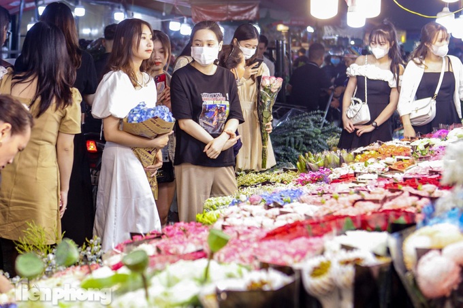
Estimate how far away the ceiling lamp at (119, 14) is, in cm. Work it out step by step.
Opposite edges: (118, 8), (118, 22)
Actual size ≈ 27.2 cm
Size in the image = 22 - 8 = 14 px
Focal length ≈ 610 px
Distance from the camera = focal length · actual size / size in the image = 610 · 27.2 / 14 = 1185.1 cm
